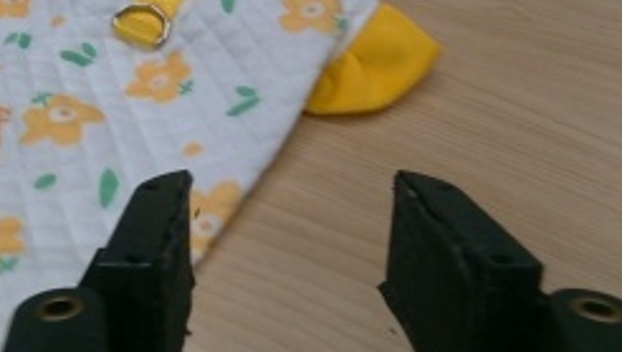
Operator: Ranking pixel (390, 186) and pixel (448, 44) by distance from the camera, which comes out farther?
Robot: Pixel (448, 44).
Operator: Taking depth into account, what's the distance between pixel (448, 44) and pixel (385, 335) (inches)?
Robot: 5.8 inches.
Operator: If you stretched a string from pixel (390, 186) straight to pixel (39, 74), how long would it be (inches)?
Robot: 5.6 inches.
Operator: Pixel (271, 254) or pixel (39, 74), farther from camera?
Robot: Pixel (39, 74).
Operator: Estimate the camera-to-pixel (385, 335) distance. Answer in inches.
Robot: 6.4 inches.
